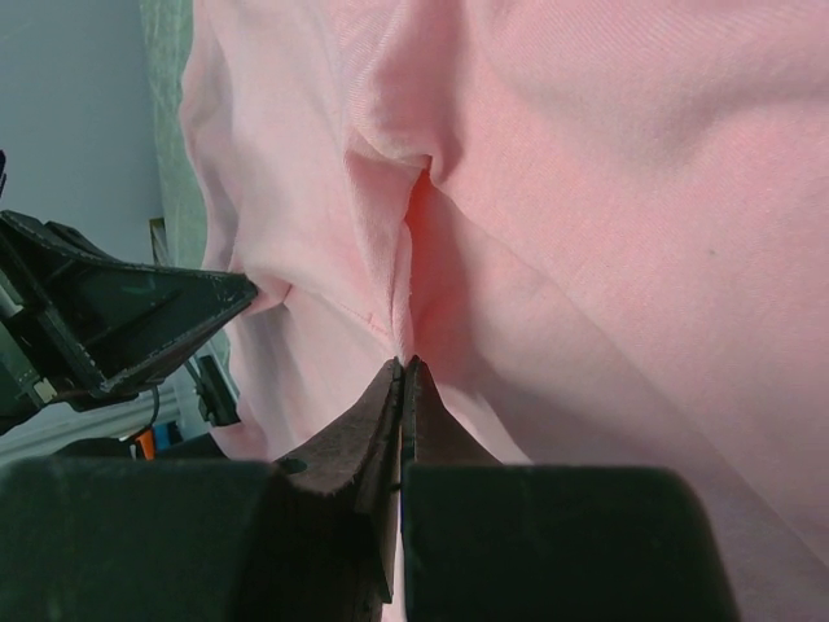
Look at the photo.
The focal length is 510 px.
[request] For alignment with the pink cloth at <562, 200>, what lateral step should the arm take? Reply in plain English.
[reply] Seen from the wrist camera, the pink cloth at <562, 200> is offset from the fingertips by 34 millimetres right.
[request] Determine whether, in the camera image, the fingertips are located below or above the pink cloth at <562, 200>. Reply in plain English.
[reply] The fingertips appear below the pink cloth at <562, 200> in the camera image.
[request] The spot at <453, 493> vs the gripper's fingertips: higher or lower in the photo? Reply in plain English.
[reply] The spot at <453, 493> is lower in the photo.
